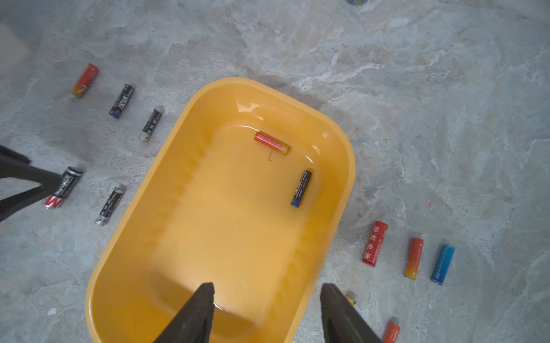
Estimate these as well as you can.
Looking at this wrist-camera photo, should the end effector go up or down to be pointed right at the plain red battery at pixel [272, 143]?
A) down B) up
B
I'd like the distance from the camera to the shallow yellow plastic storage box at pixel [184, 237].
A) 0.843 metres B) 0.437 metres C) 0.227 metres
C
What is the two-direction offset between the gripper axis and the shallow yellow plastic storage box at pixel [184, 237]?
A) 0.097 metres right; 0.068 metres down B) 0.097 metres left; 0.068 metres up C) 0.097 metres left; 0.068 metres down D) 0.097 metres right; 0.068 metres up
C
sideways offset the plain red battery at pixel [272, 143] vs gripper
0.005 metres right
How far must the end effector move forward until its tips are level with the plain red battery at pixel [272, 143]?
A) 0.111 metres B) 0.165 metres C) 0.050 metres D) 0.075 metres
B
